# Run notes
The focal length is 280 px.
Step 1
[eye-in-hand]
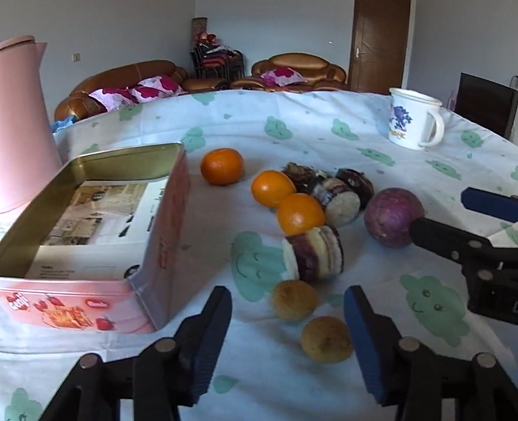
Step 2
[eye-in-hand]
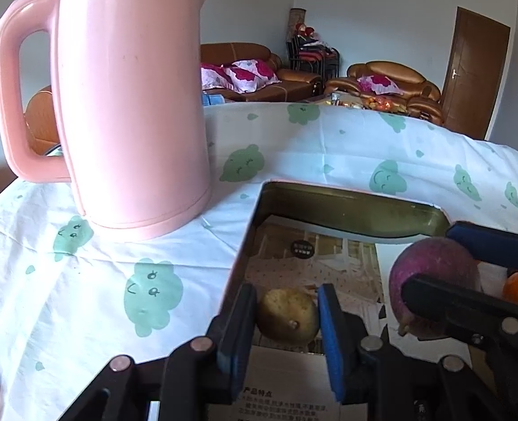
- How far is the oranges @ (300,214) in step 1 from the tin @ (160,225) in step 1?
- 10.3 cm
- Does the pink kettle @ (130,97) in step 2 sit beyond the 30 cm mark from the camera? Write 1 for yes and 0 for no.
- 0
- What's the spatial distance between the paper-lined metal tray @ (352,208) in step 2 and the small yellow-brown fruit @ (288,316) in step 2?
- 13.0 cm
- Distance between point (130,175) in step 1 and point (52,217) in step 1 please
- 10.8 cm
